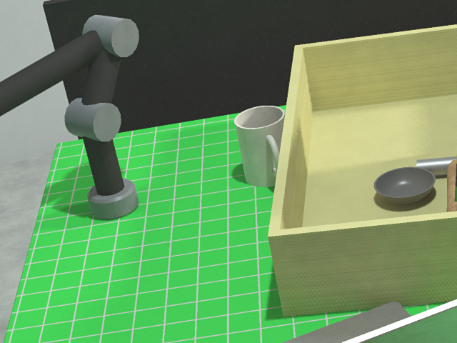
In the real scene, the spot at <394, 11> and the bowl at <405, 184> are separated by 0.58 meters, point to point.
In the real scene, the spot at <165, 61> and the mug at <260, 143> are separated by 0.54 meters, point to point.
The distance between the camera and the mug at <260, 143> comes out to 1.88 meters.
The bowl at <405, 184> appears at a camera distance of 1.83 meters.
